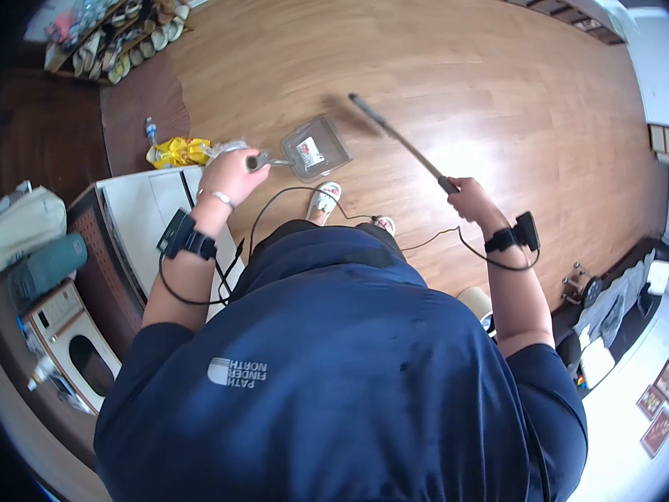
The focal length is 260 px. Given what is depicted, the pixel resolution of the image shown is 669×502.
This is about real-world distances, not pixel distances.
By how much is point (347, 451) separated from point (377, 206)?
130.3 cm

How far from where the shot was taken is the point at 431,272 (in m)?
1.58

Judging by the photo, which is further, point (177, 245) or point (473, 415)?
point (177, 245)

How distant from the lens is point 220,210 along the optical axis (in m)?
0.36

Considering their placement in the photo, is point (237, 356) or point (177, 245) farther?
point (177, 245)

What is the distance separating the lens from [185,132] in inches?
44.85

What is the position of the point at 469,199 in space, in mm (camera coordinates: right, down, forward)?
(249, -96, 423)

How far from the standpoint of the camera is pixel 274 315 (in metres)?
0.20

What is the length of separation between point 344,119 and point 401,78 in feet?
1.35

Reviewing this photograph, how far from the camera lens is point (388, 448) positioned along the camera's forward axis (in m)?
0.14

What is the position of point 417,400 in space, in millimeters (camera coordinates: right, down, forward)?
(61, 114, 164)

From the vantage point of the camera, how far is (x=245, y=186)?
39.4 centimetres

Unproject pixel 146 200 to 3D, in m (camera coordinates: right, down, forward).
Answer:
(-0.623, -0.161, 0.667)

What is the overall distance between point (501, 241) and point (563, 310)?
245.9cm

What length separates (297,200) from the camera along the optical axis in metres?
1.32

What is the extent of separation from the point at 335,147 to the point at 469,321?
1.16m

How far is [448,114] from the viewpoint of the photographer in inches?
47.03

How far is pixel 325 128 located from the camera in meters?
1.19

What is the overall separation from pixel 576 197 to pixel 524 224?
2091mm

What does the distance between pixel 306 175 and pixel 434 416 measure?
3.923ft
